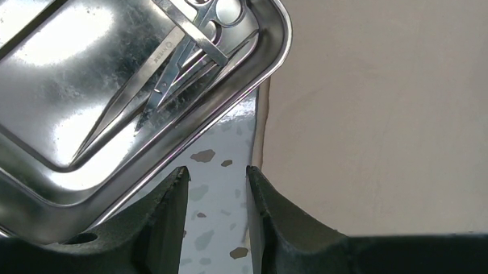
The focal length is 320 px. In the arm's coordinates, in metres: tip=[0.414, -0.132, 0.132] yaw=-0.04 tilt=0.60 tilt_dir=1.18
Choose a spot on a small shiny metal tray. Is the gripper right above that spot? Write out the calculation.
Small shiny metal tray: at (65, 28)
Going straight down, the gripper lands at: (196, 121)
Gap right in the image ≈ -0.086 m
Gap up in the image ≈ 0.064 m
Image right, in the arm's axes = (cos(yaw), sin(yaw)) = (cos(-0.04), sin(-0.04)) = (0.999, -0.040)
Image up, in the arm's axes = (-sin(yaw), cos(yaw)) = (0.040, 0.999)
Move = gap right × image right + gap up × image up = -0.086 × (0.999, -0.040) + 0.064 × (0.040, 0.999) = (-0.083, 0.067) m
Goal = tip + move = (0.414, -0.132) + (-0.083, 0.067) = (0.331, -0.065) m
Length of the move = √((-0.083)² + 0.067²) = 0.107 m
Lined up (within 0.02 m)? 0.107 ≥ 0.02, so no
